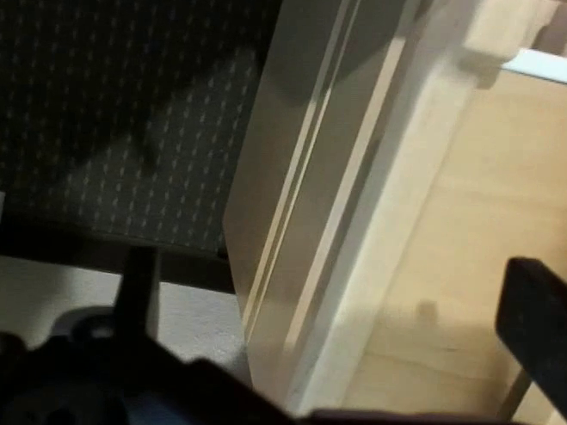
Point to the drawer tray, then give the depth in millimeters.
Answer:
[470,233], 264 millimeters

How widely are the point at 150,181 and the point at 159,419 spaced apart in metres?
0.91

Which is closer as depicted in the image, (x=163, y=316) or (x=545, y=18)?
(x=545, y=18)

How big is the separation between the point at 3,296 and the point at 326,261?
527mm

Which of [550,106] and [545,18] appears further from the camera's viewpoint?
[545,18]

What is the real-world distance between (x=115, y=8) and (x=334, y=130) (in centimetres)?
49.0

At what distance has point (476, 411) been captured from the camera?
30.4 centimetres

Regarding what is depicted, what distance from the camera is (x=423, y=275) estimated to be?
270 millimetres

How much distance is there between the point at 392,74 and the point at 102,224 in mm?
680

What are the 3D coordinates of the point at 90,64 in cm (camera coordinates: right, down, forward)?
(-27.8, -21.3, 88.3)

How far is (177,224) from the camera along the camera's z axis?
100.9 cm

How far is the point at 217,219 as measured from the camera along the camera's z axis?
1.02m

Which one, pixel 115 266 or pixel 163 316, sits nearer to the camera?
pixel 163 316

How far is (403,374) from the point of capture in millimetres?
292

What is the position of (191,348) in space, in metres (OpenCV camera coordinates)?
(-0.120, 0.177, 0.813)

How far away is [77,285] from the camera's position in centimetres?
88.1

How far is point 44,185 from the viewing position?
0.95m

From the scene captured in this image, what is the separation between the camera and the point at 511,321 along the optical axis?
163 millimetres

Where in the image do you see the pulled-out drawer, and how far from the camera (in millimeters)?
(397,206), 254 millimeters
